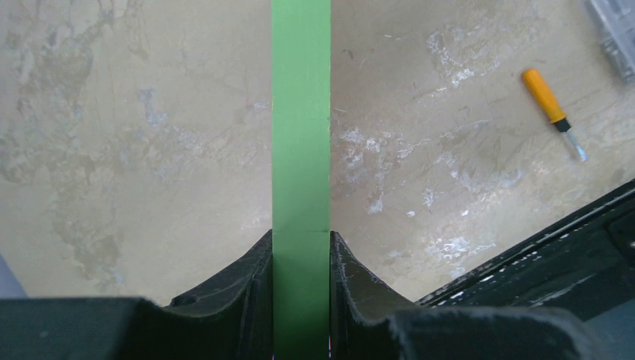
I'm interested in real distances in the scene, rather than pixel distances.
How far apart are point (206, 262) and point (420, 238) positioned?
30.9 centimetres

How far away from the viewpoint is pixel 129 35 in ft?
1.505

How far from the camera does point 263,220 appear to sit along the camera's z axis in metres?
0.453

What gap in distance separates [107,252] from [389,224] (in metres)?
0.428

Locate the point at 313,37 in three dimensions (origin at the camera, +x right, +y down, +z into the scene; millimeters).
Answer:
(-3, -51, 113)

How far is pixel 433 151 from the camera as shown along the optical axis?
1.392ft

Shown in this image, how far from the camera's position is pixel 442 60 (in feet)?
1.359

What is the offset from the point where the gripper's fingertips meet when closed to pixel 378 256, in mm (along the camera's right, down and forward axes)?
(85, 77, 295)

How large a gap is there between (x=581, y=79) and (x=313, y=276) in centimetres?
46.1

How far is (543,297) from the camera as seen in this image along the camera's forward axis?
0.425 m

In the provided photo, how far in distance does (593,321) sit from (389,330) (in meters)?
0.540

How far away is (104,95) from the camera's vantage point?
470 mm

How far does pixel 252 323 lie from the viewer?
7.9 cm

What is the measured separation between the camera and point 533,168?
413mm

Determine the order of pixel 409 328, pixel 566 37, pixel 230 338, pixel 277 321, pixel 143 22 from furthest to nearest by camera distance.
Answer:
pixel 143 22, pixel 566 37, pixel 277 321, pixel 230 338, pixel 409 328

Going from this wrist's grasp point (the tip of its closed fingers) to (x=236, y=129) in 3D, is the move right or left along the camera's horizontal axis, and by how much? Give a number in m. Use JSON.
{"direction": "left", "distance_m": 0.111}

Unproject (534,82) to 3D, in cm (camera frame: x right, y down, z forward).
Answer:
(26.1, -12.4, 39.2)

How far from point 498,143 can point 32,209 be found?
0.695 m

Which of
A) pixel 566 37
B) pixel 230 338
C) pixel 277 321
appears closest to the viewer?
pixel 230 338

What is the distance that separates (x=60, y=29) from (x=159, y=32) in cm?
15.7

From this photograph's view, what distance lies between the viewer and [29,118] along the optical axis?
0.487 metres

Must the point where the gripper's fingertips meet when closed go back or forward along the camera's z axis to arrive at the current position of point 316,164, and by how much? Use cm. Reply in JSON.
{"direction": "back", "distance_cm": 3.2}

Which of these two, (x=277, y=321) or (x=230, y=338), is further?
(x=277, y=321)

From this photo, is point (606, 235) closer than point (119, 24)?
Yes

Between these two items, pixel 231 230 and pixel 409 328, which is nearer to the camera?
pixel 409 328

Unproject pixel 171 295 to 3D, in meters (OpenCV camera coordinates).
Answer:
(-0.229, 0.170, 0.484)

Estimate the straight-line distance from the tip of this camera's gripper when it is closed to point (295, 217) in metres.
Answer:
0.034
